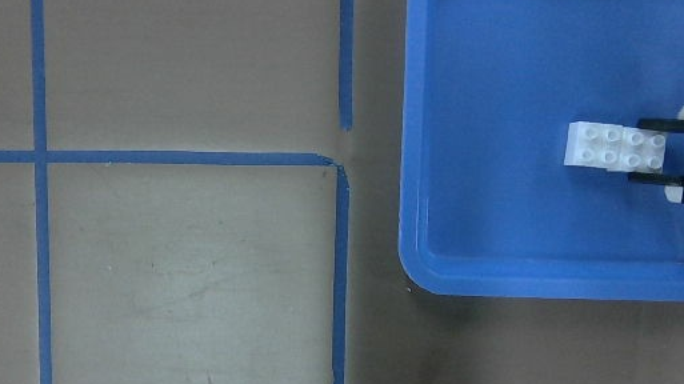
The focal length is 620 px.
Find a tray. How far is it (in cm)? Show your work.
Position in the image: (546, 27)
Endpoints: (404, 109), (676, 113)
Span in the image = sqrt((676 - 404)**2 + (113 - 109)**2) = 272 px
Actual span ~ 21.2 cm
Distance = focal length * actual span / span in the image = 620 * 21.2 / 272 = 48.3 cm
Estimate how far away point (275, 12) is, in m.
0.474
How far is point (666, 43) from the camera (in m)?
0.463
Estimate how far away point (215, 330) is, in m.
0.501
